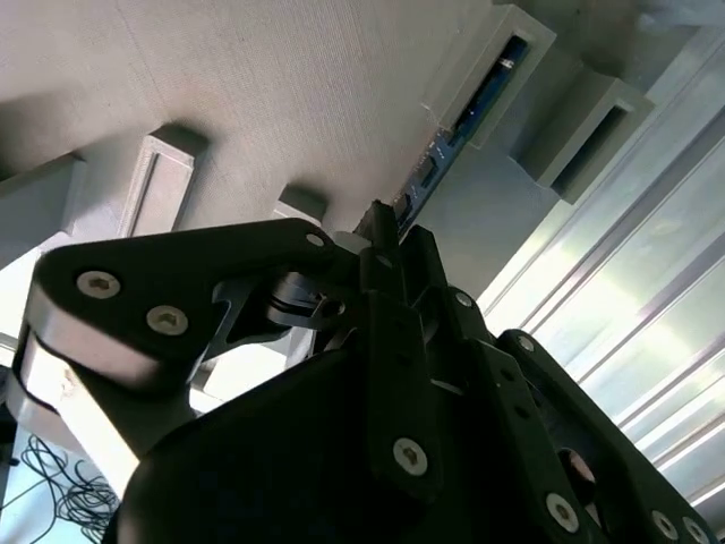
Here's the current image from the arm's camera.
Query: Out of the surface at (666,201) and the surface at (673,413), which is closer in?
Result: The surface at (666,201).
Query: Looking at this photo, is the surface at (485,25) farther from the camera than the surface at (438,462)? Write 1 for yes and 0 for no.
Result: 1
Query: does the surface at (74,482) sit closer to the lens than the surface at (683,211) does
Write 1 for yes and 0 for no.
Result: 0
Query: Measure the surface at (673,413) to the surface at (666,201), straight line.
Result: 12.0 cm.
